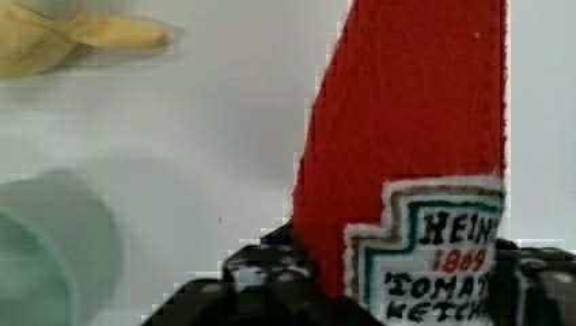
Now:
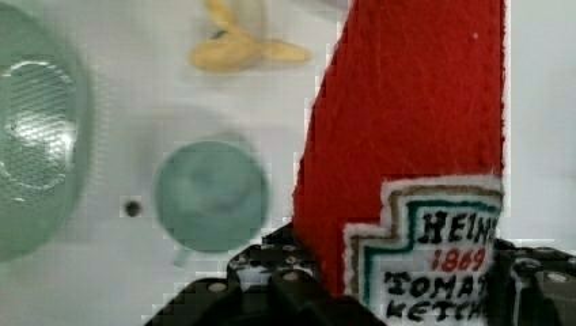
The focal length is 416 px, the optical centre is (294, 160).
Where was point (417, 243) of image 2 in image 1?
moved
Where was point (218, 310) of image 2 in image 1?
on the gripper
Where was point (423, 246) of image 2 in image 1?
moved
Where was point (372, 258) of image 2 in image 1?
moved
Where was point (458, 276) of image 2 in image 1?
moved
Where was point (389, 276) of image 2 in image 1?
moved
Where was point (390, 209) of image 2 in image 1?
moved
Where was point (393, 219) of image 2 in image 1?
moved
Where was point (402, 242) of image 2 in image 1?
moved
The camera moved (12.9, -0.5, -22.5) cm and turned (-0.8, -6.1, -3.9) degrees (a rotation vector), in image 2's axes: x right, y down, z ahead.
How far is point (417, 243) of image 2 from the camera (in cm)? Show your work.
In image 1: it moved, so can't triangulate
Depth ≈ 10.3 cm
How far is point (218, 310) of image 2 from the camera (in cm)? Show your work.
In image 1: it moves with the camera, so can't triangulate
Depth ≈ 9.1 cm
